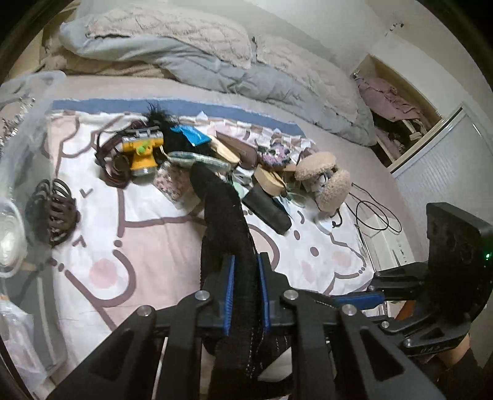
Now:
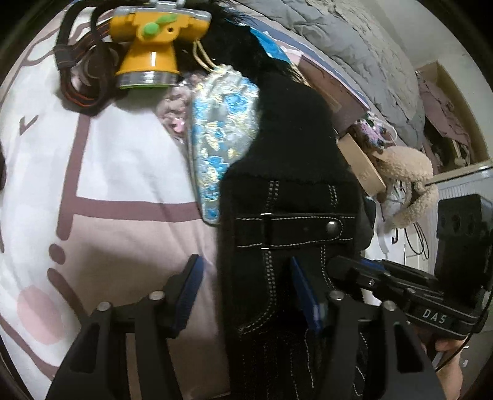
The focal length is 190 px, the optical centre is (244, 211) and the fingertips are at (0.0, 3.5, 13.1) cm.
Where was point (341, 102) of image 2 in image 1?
[242, 150]
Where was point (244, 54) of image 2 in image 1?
[182, 145]
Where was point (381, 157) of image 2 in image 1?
[290, 169]
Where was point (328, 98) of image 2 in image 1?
[238, 150]
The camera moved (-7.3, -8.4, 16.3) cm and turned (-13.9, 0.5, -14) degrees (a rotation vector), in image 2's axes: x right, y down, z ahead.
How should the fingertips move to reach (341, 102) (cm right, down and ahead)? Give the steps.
In image 1: (242, 150)
Lens distortion: too large to triangulate
Estimated depth ≈ 16.7 cm
Right of the camera ≈ 10.9 cm
Down from the camera ≈ -12.3 cm
Offset = (right, down, depth) - fingertips = (10.9, -12.3, 16.7) - (0.0, 3.5, 13.1) = (10.9, -15.8, 3.6) cm
Is that point where the fingertips would close? no
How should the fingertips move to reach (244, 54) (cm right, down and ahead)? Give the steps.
In image 1: (182, 145)
Lens distortion: too large to triangulate
Estimated depth ≈ 11.9 cm
Right of the camera ≈ 0.0 cm
Down from the camera ≈ -13.3 cm
Offset = (right, down, depth) - fingertips = (0.0, -13.3, 11.9) - (0.0, 3.5, 13.1) = (0.0, -16.8, -1.2) cm
Is that point where the fingertips would close? no
